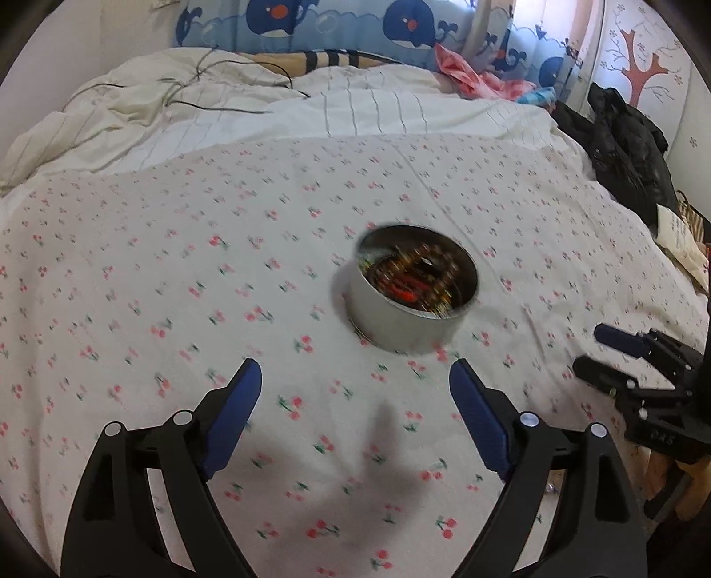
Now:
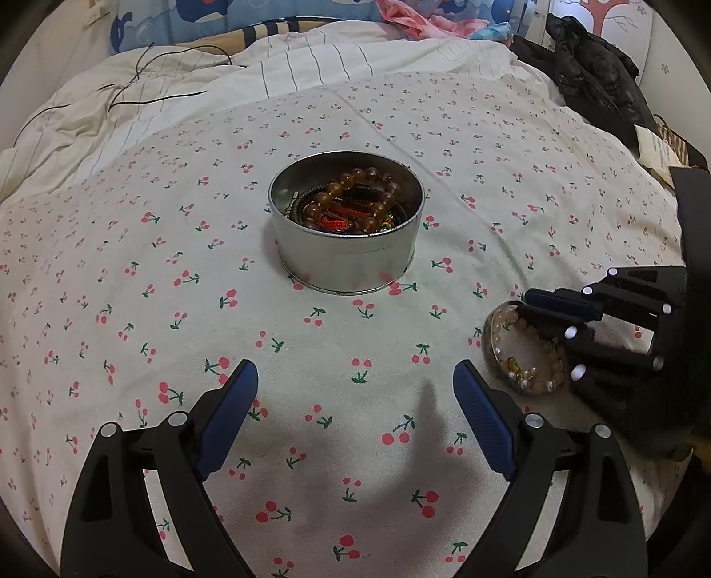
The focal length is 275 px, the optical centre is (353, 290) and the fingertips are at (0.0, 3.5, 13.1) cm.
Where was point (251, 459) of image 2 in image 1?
[310, 484]
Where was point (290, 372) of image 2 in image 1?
[358, 418]
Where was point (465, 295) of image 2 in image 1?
[497, 365]
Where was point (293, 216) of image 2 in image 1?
[369, 279]
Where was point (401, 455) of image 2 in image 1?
[433, 489]
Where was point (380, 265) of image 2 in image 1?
[435, 336]
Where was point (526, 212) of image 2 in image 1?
[551, 298]
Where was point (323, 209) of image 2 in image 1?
[393, 277]
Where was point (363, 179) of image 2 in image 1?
[428, 254]
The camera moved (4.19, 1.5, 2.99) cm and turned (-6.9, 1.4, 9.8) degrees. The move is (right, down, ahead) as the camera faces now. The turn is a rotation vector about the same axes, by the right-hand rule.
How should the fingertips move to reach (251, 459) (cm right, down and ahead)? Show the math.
Match in image 1: (310, 484)
Lens distortion: too large to triangulate
Depth ~ 11.1 cm
Right of the camera ~ -5.1 cm
Down from the camera ~ 8.4 cm
From the fingertips = (right, down, depth) - fingertips = (-5.1, 8.4, 11.1) - (0.0, 3.5, 13.1) = (-5.1, 4.9, -2.0) cm
Would the fingertips close on that exact spot? no
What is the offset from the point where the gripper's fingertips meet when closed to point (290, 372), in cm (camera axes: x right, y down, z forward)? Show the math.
Match in image 1: (358, 418)
Lens distortion: small
Corrected for the turn = (358, 418) rotated by (6.9, -1.4, -9.8) degrees = (369, 378)
Disparity in x = 369 - 290 = 79 px
Pixels from centre = 369 - 353 = 16 px
Depth = (focal length * move right - pixels from centre * move ahead) / disparity = (275 * 4.19 - 16 * 2.99) / 79 = (1152.25 - 47.84) / 79 = 1104.41 / 79 = 14.0 cm
Right of the camera ~ -3.3 cm
Down from the camera ~ 4.4 cm
From the fingertips = (right, down, depth) - fingertips = (-3.3, 4.4, 14.0) - (0.0, 3.5, 13.1) = (-3.3, 0.9, 0.9) cm
Would the fingertips close on that exact spot? maybe
